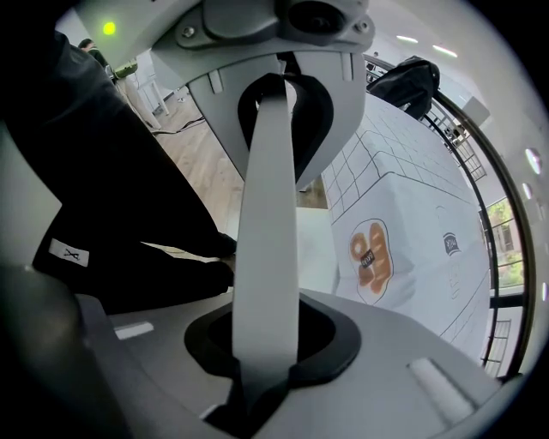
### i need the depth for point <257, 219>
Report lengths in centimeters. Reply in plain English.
In this image, the depth of point <257, 219> is roughly 5.1 cm.

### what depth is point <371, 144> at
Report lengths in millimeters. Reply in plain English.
Looking through the camera, point <371, 144> is about 201 mm away.

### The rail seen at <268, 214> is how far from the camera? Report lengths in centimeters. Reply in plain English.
Measured from the camera, the rail seen at <268, 214> is 5.2 cm away.

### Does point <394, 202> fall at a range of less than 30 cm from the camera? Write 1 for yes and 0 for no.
1

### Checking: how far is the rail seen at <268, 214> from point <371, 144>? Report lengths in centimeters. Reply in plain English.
The distance of the rail seen at <268, 214> from point <371, 144> is about 28.8 cm.

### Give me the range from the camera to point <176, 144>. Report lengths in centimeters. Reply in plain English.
The camera is separated from point <176, 144> by 116.6 cm.

